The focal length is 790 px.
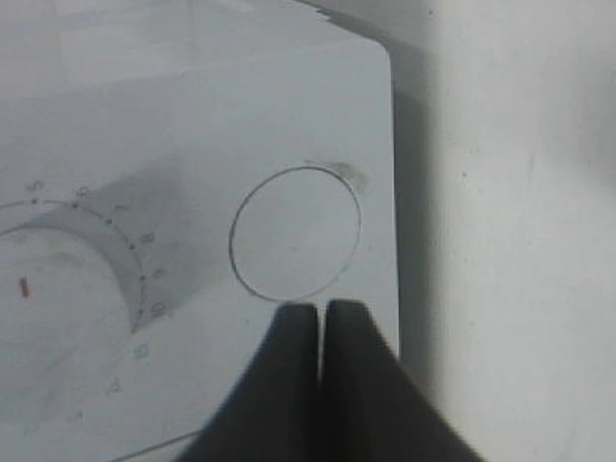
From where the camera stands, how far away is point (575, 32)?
0.152 meters

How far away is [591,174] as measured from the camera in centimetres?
15.8

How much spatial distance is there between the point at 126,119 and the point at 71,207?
0.023 m

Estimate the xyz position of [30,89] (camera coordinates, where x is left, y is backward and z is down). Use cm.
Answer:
(5.9, -16.6, -3.0)

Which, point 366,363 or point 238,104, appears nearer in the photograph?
point 366,363

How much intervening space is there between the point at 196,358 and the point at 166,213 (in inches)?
1.57

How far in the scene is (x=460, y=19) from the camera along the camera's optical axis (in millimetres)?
189

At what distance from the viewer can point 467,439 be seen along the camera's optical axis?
233mm

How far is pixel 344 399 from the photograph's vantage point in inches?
3.56

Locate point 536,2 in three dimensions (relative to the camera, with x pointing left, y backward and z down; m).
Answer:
(-0.048, -0.161, -0.048)

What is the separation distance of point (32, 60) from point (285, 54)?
0.204 ft

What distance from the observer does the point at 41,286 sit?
15.9 centimetres

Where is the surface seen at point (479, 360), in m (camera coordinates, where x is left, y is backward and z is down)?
(-0.047, -0.218, 0.035)

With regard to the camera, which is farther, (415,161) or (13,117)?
(415,161)

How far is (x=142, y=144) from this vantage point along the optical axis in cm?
17.4

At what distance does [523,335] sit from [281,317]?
0.332 feet

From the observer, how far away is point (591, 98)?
15.2 cm

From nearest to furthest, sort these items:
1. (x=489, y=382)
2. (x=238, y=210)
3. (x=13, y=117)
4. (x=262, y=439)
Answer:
(x=262, y=439) → (x=13, y=117) → (x=238, y=210) → (x=489, y=382)

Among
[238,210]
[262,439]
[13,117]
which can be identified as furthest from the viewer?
[238,210]

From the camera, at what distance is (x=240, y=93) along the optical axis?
0.180 m

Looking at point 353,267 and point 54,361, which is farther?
point 353,267

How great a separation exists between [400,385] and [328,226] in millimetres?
111

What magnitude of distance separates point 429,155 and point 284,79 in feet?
0.179
